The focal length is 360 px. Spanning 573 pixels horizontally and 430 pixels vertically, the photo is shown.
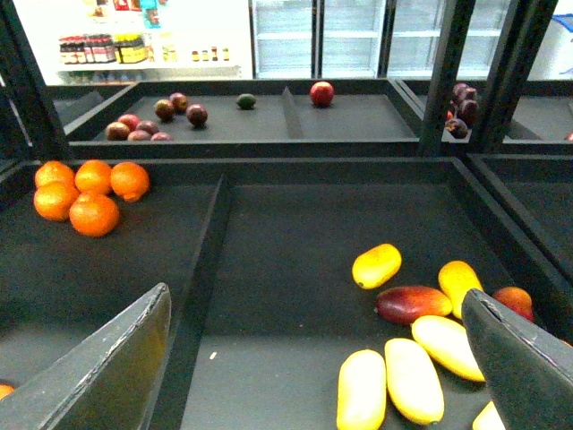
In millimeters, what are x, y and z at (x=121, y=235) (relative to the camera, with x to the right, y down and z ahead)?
(-370, 35, 795)

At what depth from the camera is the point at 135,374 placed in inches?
3.19

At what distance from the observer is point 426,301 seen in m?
0.561

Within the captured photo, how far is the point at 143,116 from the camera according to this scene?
144.2 centimetres

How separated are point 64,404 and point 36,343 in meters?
0.645

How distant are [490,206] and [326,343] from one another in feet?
1.546

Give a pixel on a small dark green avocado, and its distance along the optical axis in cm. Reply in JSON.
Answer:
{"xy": [246, 100], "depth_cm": 149.3}

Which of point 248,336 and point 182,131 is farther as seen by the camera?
point 182,131

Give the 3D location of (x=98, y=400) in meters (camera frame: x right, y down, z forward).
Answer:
(-0.036, 0.035, 0.069)

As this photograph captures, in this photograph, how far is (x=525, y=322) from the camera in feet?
0.273

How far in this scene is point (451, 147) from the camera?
0.975m

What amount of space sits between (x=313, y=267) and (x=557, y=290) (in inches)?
15.71

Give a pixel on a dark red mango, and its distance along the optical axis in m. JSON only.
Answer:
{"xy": [412, 305], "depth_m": 0.557}

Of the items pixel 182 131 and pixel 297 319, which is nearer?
pixel 297 319

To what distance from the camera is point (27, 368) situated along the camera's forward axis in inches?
20.86

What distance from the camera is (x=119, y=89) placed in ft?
5.379

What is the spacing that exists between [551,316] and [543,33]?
62.5cm

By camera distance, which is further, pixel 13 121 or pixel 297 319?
pixel 13 121

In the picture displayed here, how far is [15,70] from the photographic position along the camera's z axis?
2.693 ft
